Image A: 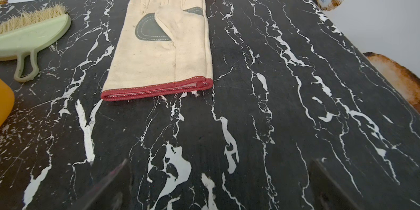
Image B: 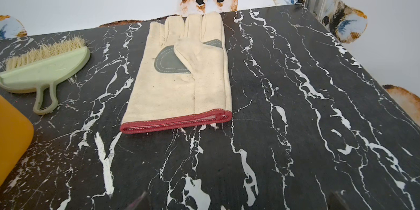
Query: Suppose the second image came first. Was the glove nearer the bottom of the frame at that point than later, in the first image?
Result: yes
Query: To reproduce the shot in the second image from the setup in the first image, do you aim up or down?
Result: up
